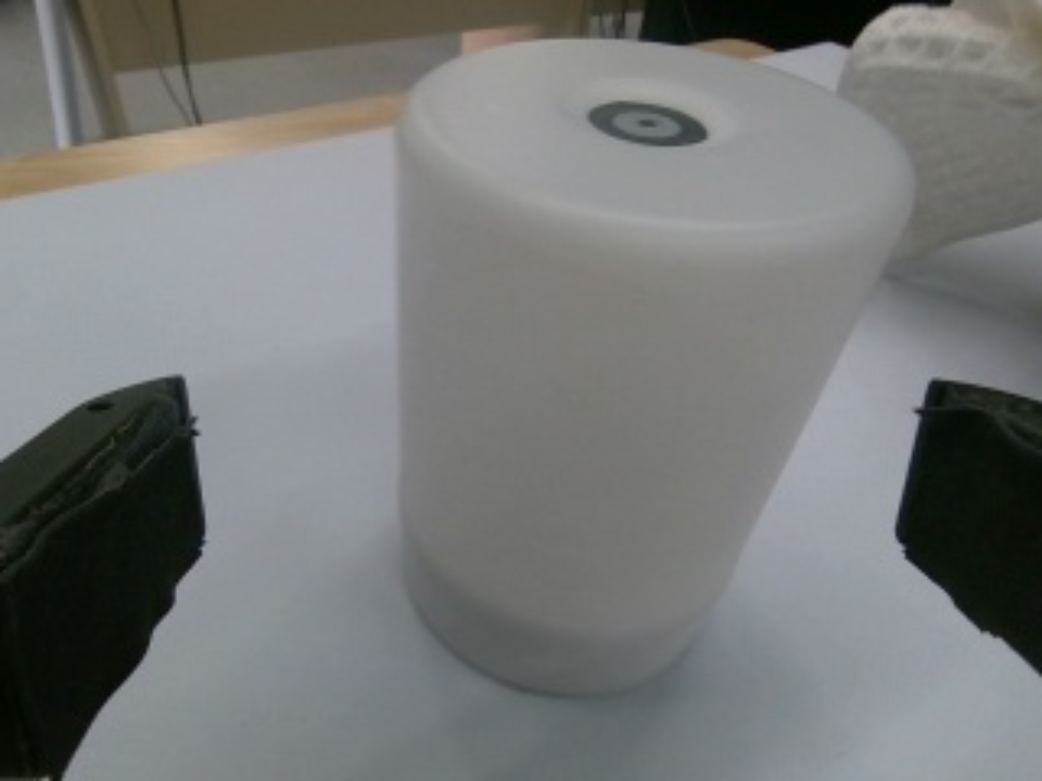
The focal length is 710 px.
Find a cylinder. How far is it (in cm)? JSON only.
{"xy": [623, 356], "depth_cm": 10.3}
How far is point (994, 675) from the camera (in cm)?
17.3
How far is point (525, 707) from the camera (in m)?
0.16
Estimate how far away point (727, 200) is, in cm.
9.8
